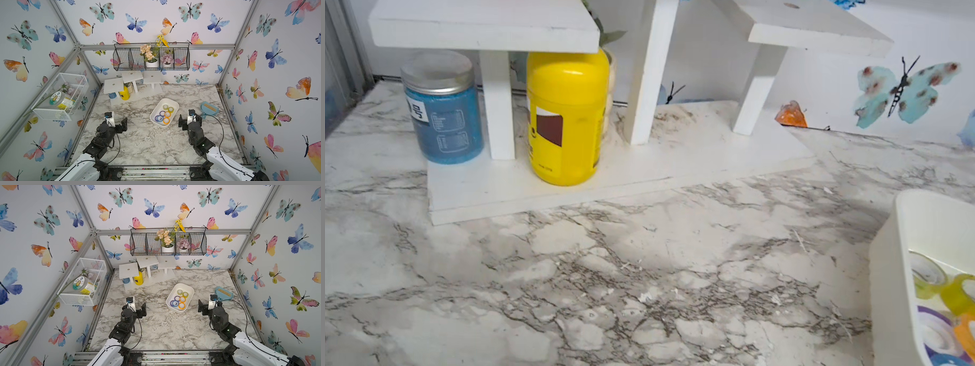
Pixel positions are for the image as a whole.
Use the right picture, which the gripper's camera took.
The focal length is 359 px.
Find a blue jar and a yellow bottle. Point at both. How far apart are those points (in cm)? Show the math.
Blue jar: pixel (443, 110), depth ≈ 32.2 cm
Yellow bottle: pixel (568, 115), depth ≈ 30.3 cm
Offset in the image plane ≈ 11.5 cm
Depth offset = 32.2 - 30.3 = 1.9 cm
Straight-line distance = √(offset in the image plane² + depth offset²) = √(11.5² + 1.9²) = 11.7 cm
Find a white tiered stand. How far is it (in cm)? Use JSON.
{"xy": [485, 5], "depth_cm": 26.3}
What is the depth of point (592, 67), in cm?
28.9
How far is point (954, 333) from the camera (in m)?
0.301
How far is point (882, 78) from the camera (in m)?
0.534
